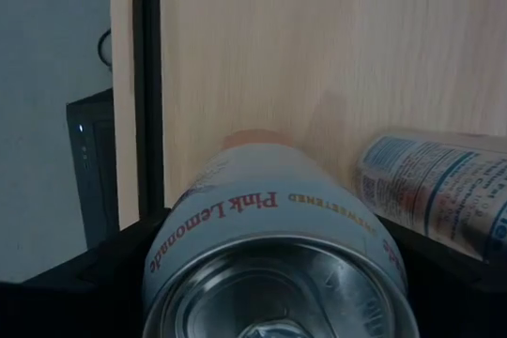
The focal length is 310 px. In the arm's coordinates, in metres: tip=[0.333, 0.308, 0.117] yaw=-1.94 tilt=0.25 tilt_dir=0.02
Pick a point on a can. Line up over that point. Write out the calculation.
Can: at (445, 183)
Spot straight below the gripper: (263, 224)
Gap right in the picture: about 0.066 m
Gap up in the picture: about 0.014 m
Picture right, in the arm's axes = (cos(yaw), sin(yaw)) = (cos(-1.94), sin(-1.94)) = (-0.361, -0.933)
Picture up, in the arm's axes = (-sin(yaw), cos(yaw)) = (0.933, -0.361)
Move = gap right * picture right + gap up * picture up = 0.066 * (-0.361, -0.933) + 0.014 * (0.933, -0.361) = (-0.011, -0.067) m
Target = tip + move = (0.333, 0.308) + (-0.011, -0.067) = (0.322, 0.241) m
Length of the move = sqrt((-0.011)^2 + (-0.067)^2) = 0.068 m
Lined up before the move (within 0.02 m)? 0.068 >= 0.02, so no
